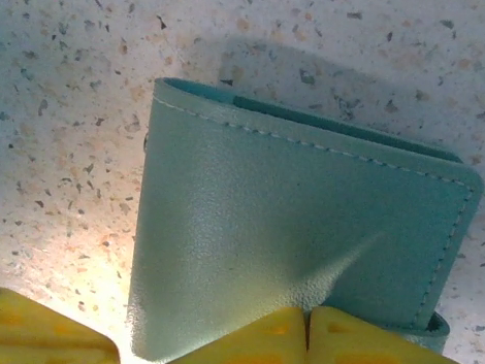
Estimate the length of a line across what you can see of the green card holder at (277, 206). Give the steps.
Actual size ≈ 7.4 cm
Opposite edges: (138, 216), (455, 255)
Apparent size = √((455 - 138)² + (255 - 216)²) = 319 px
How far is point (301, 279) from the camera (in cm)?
9.1
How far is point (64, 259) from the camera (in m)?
0.124
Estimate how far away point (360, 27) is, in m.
0.092
